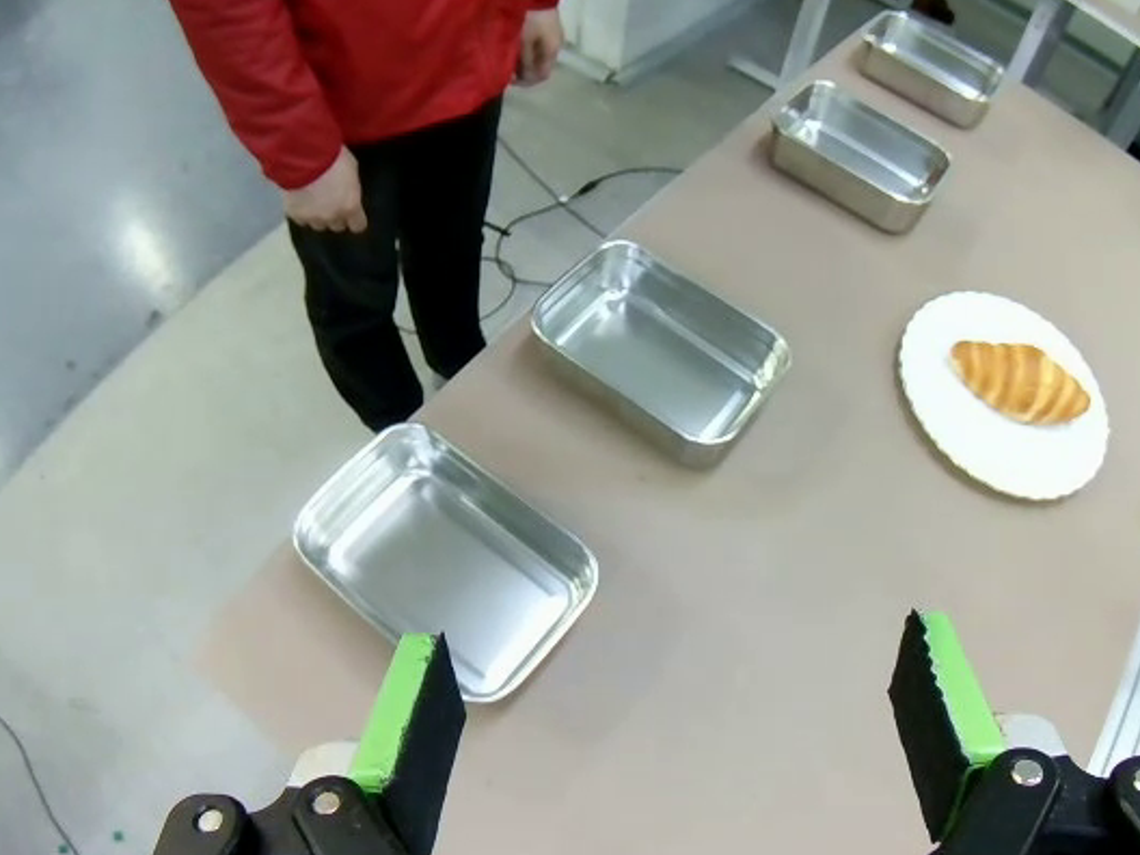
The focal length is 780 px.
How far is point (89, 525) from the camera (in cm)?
141.1
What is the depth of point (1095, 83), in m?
2.778
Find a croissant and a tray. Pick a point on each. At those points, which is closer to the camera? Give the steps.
Croissant: pixel (1011, 376), depth: about 63.8 cm
Tray: pixel (415, 534), depth: about 54.7 cm
Depths: 54.7 < 63.8
Closer: tray
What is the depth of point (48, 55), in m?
2.228
